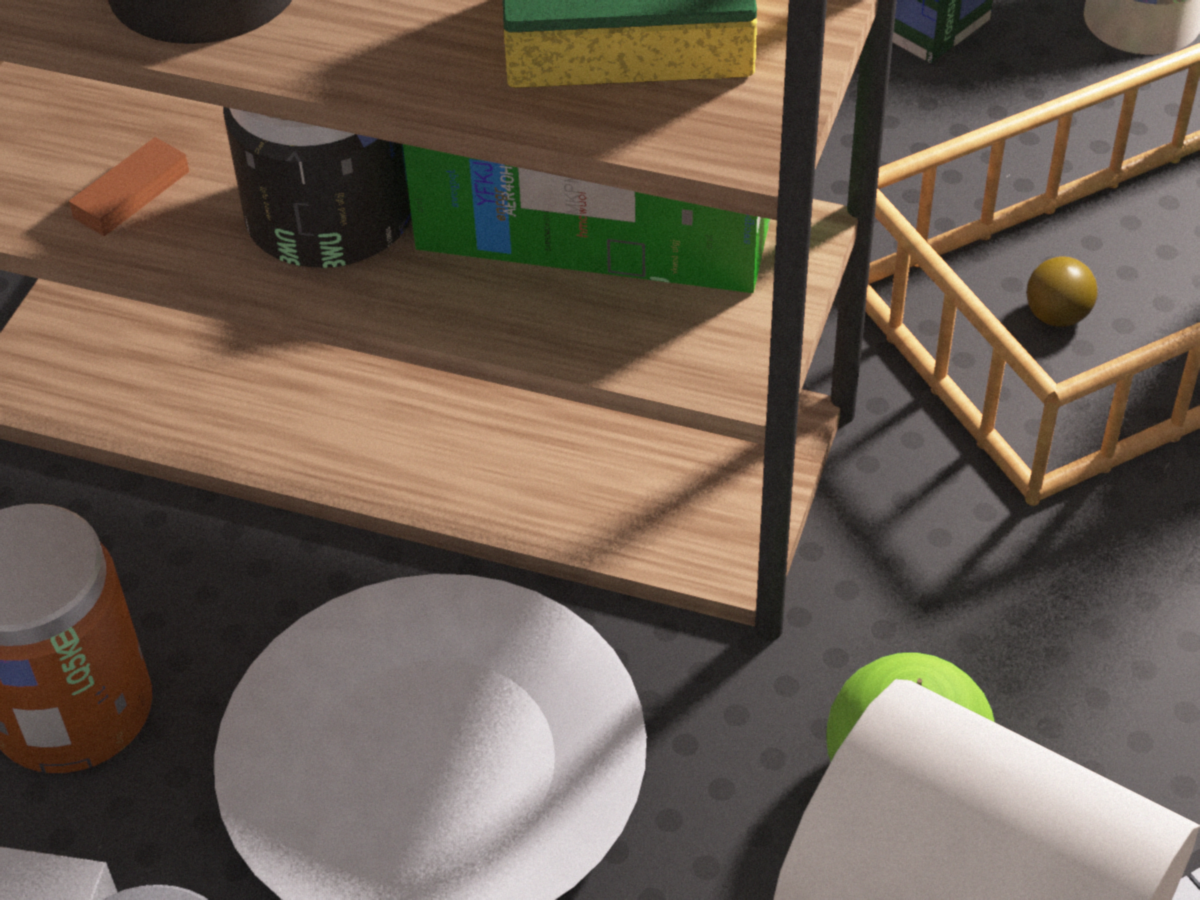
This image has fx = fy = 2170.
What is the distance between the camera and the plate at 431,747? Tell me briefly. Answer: Somewhere near 106.3 centimetres.
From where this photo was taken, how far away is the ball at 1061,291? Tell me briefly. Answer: Roughly 121.6 centimetres.
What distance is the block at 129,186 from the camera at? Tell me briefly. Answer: Estimated at 109.2 centimetres.
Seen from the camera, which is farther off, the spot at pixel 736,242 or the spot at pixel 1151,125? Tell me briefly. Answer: The spot at pixel 1151,125 sits farther back.
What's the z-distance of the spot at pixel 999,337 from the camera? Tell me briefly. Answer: I'd say 112.2 centimetres.
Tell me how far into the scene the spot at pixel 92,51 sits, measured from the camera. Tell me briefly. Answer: Estimated at 95.8 centimetres.
